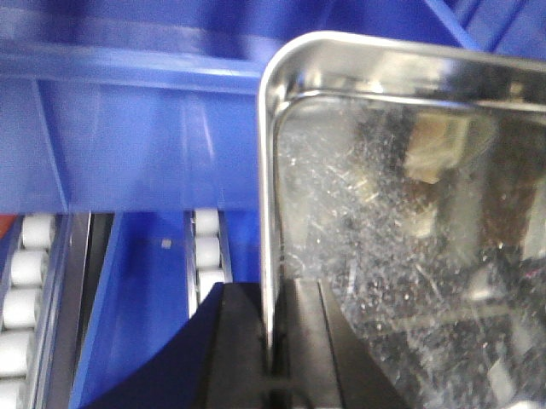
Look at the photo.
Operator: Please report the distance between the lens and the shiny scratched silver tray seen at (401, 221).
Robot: 0.158 meters
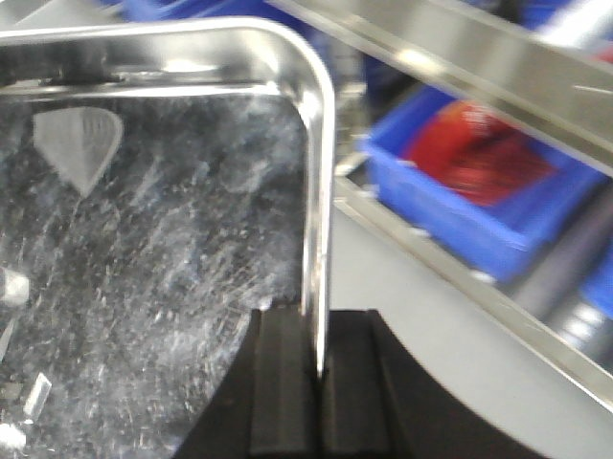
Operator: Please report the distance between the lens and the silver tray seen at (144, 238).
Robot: 0.166 meters
